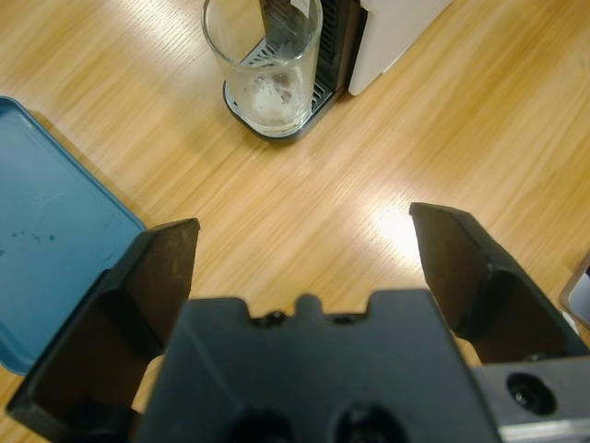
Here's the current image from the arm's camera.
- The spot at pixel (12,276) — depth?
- Roughly 24.4 centimetres from the viewpoint.
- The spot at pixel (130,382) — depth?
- Roughly 7.9 centimetres from the viewpoint.
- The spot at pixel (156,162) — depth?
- Roughly 26.0 centimetres from the viewpoint.
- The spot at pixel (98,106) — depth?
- Roughly 26.5 centimetres from the viewpoint.
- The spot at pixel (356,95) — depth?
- Roughly 27.3 centimetres from the viewpoint.
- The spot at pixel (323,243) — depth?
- Roughly 25.6 centimetres from the viewpoint.
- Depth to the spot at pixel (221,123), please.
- Estimated at 26.6 centimetres.
